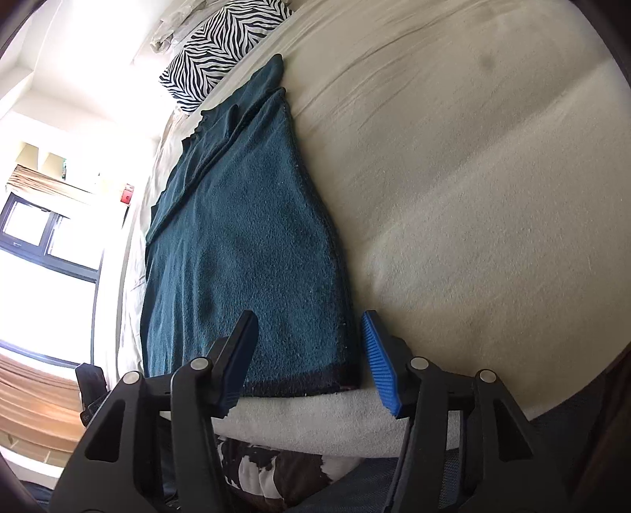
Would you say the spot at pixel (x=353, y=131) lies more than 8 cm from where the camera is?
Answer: Yes.
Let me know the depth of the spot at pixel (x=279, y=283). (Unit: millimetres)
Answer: 183 mm.
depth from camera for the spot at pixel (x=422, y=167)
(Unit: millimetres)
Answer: 130 mm.
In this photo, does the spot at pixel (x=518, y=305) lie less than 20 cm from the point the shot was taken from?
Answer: Yes.
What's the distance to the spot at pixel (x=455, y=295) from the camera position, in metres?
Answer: 0.104 m.
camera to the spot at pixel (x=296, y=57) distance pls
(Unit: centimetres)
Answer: 29.3 cm.
